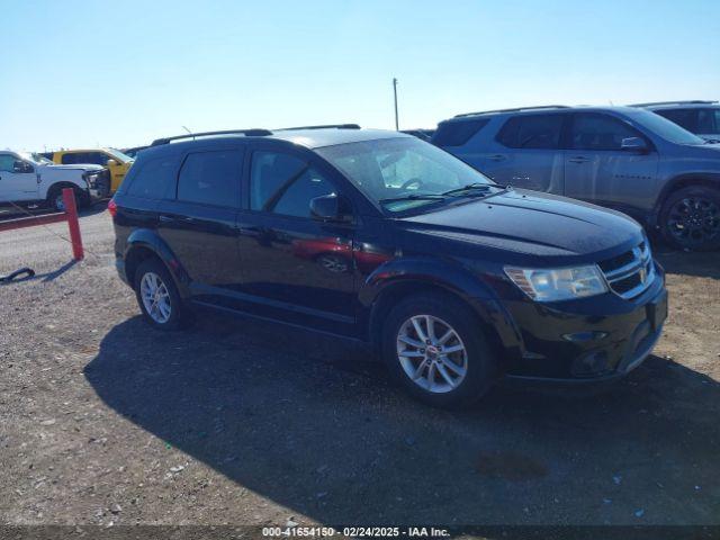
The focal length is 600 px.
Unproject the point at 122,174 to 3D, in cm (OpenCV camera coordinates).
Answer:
(-730, -292, 1847)

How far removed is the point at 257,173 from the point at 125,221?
6.30 feet

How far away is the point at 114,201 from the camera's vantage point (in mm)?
6027

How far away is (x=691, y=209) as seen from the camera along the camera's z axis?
723 cm

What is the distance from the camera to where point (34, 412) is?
13.9ft

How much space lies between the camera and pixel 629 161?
7559 millimetres

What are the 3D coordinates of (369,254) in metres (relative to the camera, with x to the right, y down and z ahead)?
(0.06, -0.10, 3.88)

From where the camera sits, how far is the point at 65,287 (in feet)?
25.2

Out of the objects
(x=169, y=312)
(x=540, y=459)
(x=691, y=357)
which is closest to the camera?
(x=540, y=459)

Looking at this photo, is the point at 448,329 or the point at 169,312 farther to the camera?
the point at 169,312

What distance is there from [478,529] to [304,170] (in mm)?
2664

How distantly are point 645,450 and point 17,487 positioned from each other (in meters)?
3.46

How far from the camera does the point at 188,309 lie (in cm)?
561

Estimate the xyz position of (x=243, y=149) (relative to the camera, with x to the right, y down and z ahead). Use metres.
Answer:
(-0.93, -0.96, 4.79)

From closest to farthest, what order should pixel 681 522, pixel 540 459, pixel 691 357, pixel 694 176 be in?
pixel 681 522 < pixel 540 459 < pixel 691 357 < pixel 694 176

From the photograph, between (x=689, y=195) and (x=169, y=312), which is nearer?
(x=169, y=312)

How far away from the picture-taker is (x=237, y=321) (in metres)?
5.01

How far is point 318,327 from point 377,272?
0.73 metres

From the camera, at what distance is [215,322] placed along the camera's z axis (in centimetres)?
591

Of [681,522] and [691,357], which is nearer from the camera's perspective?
[681,522]

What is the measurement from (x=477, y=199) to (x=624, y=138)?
13.6ft

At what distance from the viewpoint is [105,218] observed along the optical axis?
1505 centimetres

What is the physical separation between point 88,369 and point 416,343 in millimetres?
2856
